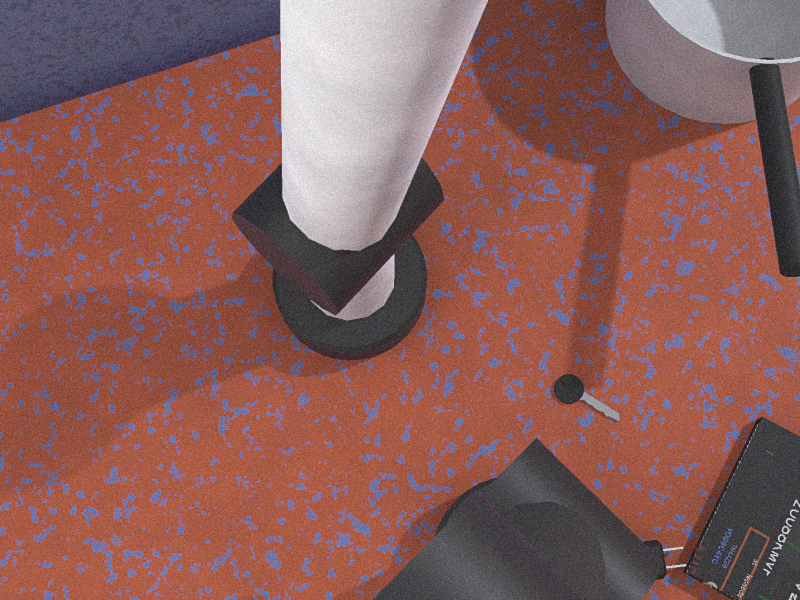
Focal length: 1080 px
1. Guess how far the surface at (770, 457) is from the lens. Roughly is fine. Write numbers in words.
eighty-two centimetres
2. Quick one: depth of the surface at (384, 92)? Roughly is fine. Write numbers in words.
thirty-eight centimetres
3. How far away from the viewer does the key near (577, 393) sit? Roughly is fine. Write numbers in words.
eighty-five centimetres
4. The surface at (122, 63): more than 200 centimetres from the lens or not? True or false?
false
